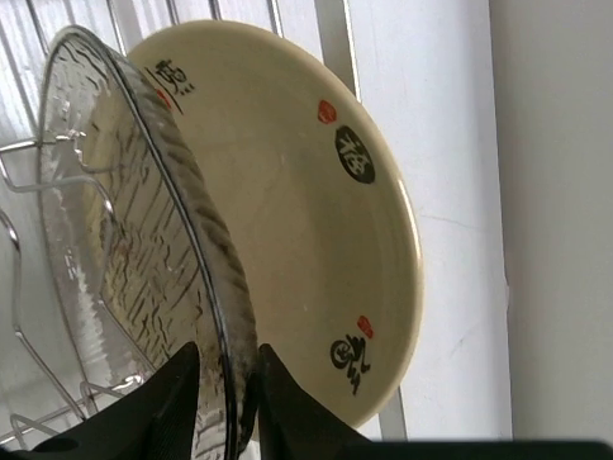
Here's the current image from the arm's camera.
1. Cropping away the half of the image with the part of the translucent speckled plate located at (174, 288), which half would be kept, left or right?
Right
2. Suppose the translucent speckled plate located at (174, 288) gets bumped leftward in the photo. Does that move it toward the centre?
No
